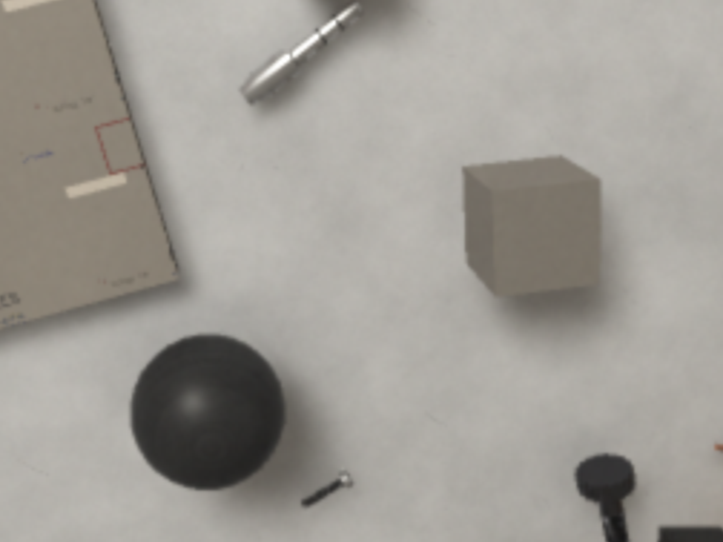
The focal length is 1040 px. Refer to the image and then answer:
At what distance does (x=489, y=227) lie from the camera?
1.207ft

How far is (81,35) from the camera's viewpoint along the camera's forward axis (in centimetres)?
34.5

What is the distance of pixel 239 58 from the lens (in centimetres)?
36.8

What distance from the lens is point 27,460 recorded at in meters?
0.40

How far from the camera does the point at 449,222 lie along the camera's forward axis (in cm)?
40.1

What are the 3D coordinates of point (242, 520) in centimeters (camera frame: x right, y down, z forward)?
(-4.9, 10.3, 42.7)

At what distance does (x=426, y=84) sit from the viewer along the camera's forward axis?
0.38 m

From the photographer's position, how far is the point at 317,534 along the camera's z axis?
435 millimetres

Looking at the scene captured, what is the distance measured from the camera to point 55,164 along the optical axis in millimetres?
357

